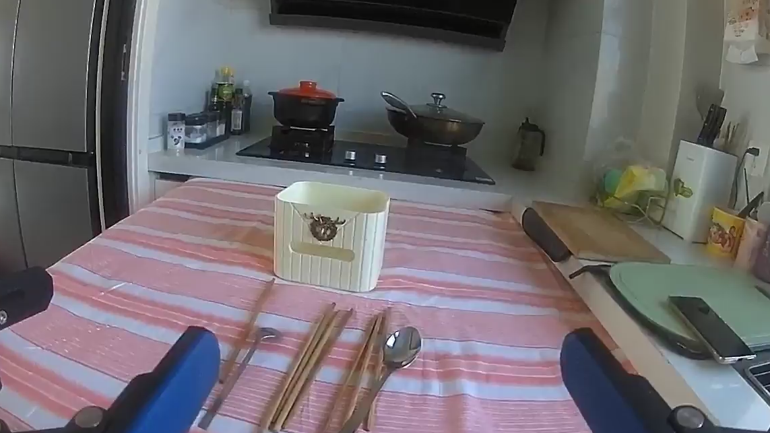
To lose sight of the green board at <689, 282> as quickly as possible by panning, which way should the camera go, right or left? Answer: left
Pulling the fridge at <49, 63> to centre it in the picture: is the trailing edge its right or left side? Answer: left
